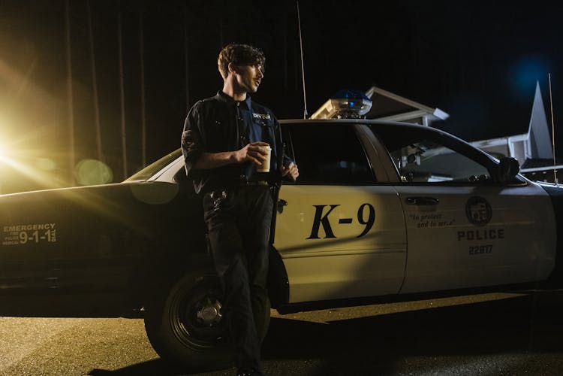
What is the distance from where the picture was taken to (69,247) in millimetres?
2678

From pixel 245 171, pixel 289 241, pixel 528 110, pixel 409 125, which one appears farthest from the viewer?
pixel 528 110

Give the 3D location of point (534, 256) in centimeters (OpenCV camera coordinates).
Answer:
(173, 47, 361)

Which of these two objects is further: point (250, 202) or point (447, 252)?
point (447, 252)

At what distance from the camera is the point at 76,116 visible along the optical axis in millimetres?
19328

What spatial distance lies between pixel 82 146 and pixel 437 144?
17.6 metres

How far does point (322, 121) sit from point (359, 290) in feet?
3.68

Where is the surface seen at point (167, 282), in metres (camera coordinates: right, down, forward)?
(-0.60, 0.50, 2.77)

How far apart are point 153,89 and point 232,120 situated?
2176cm

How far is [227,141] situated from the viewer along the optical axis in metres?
2.50

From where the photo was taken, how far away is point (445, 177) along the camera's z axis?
15.8 feet

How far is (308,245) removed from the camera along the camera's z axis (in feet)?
9.88

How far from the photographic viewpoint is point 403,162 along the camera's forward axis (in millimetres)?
3980

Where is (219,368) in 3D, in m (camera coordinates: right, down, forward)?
(-0.34, 1.00, 2.92)

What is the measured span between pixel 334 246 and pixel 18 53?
17552 mm

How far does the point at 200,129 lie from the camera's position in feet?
8.22

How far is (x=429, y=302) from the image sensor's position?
4.87 m

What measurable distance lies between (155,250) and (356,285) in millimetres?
1192

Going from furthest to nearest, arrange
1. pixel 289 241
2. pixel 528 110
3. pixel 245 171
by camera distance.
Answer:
pixel 528 110 → pixel 289 241 → pixel 245 171

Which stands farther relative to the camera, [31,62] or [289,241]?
[31,62]

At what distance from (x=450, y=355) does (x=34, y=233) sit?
243 centimetres

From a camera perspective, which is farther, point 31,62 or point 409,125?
point 31,62

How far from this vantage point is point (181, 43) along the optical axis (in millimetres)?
25062
